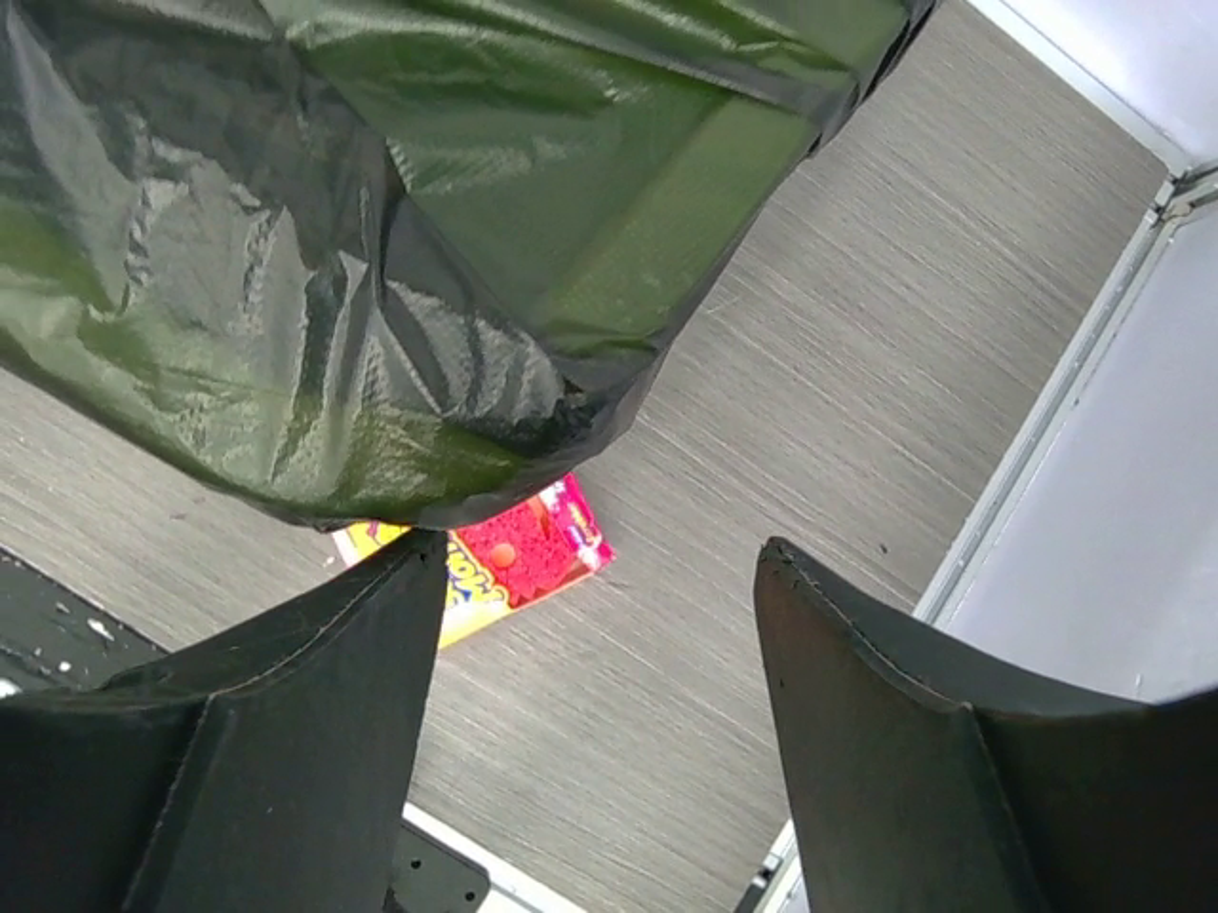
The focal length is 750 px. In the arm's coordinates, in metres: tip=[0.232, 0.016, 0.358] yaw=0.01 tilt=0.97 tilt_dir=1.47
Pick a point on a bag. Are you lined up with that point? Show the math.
Bag: at (514, 552)
Spot straight below the gripper: (520, 528)
Gap right in the picture ≈ -0.003 m
Gap up in the picture ≈ -0.015 m
Picture right, in the arm's axes = (cos(yaw), sin(yaw)) = (cos(0.01), sin(0.01)) = (1.000, 0.010)
Picture up, in the arm's axes = (-sin(yaw), cos(yaw)) = (-0.010, 1.000)
Move = gap right × picture right + gap up × picture up = -0.003 × (1.000, 0.010) + (-0.015) × (-0.010, 1.000) = (-0.003, -0.015) m
Target = tip + move = (0.232, 0.016) + (-0.003, -0.015) = (0.229, 0.001) m
Distance to move = √((-0.003)² + (-0.015)²) = 0.015 m
Lined up (within 0.02 m)? 0.015 < 0.02, so yes
